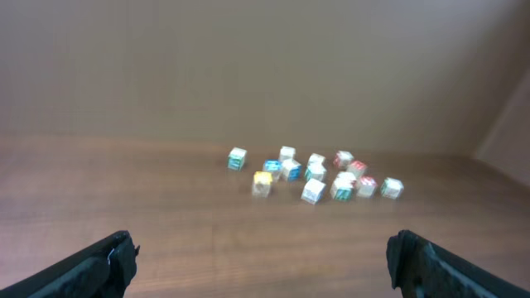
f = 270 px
Operator: What side-to-side motion aligns the claw with the pale wooden cube at (x=313, y=189)?
A) right: 3.6 inches
B) left: 3.6 inches
Robot: A
Operator: How far ahead along the tool axis is the pale wooden cube at (x=313, y=189) from the TCP?
A) 14.1 inches
B) 21.9 inches
Robot: A
